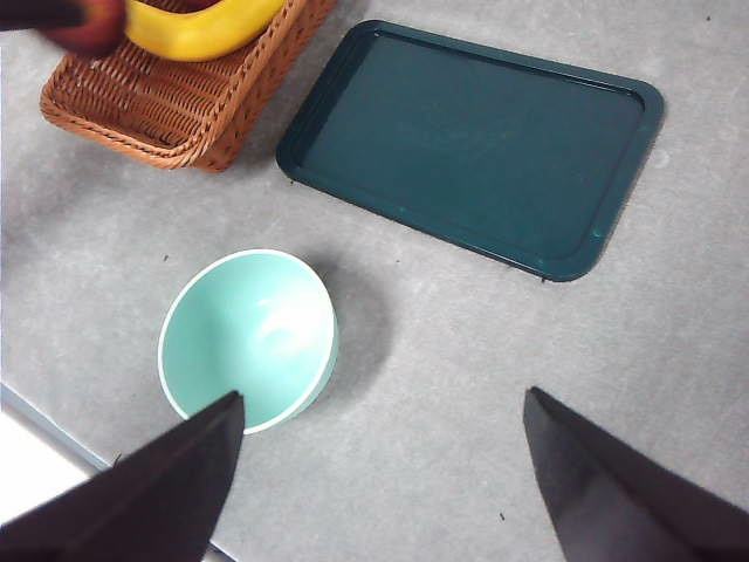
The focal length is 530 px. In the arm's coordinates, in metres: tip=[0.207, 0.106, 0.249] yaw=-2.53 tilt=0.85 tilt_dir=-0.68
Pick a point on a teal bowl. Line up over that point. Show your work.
Teal bowl: pixel (251, 328)
Where the gripper would land: (489, 481)
Error right in the picture ≈ -0.163 m
Error up in the picture ≈ 0.105 m
Picture right, in the arm's axes = (cos(yaw), sin(yaw)) = (cos(-2.53), sin(-2.53)) = (-0.819, -0.574)
Picture up, in the arm's axes = (-sin(yaw), cos(yaw)) = (0.574, -0.819)
Move = error right × picture right + error up × picture up = -0.163 × (-0.819, -0.574) + 0.105 × (0.574, -0.819) = (0.194, 0.008) m
Target = tip + move = (0.207, 0.106) + (0.194, 0.008) = (0.401, 0.114) m
Length of the move = √(0.194² + 0.008²) = 0.194 m
Lined up already (within 0.02 m)? 0.194 ≥ 0.02, so no
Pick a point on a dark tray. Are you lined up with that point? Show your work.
Dark tray: pixel (503, 152)
Where the gripper would land: (489, 481)
Error right in the picture ≈ 0.029 m
Error up in the picture ≈ 0.228 m
Picture right, in the arm's axes = (cos(yaw), sin(yaw)) = (cos(-2.53), sin(-2.53)) = (-0.819, -0.574)
Picture up, in the arm's axes = (-sin(yaw), cos(yaw)) = (0.574, -0.819)
Move = error right × picture right + error up × picture up = 0.029 × (-0.819, -0.574) + 0.228 × (0.574, -0.819) = (0.107, -0.203) m
Target = tip + move = (0.207, 0.106) + (0.107, -0.203) = (0.314, -0.097) m
Length of the move = √(0.107² + (-0.203)²) = 0.229 m
Lined up (within 0.02 m)? 0.229 ≥ 0.02, so no
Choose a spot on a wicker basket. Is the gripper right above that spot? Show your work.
Wicker basket: pixel (170, 114)
Where the gripper would land: (489, 481)
Error right in the picture ≈ -0.260 m
Error up in the picture ≈ 0.312 m
Picture right, in the arm's axes = (cos(yaw), sin(yaw)) = (cos(-2.53), sin(-2.53)) = (-0.819, -0.574)
Picture up, in the arm's axes = (-sin(yaw), cos(yaw)) = (0.574, -0.819)
Move = error right × picture right + error up × picture up = -0.260 × (-0.819, -0.574) + 0.312 × (0.574, -0.819) = (0.392, -0.106) m
Target = tip + move = (0.207, 0.106) + (0.392, -0.106) = (0.599, 0.000) m
Length of the move = √(0.392² + (-0.106)²) = 0.406 m
Lined up (within 0.02 m)? 0.406 ≥ 0.02, so no
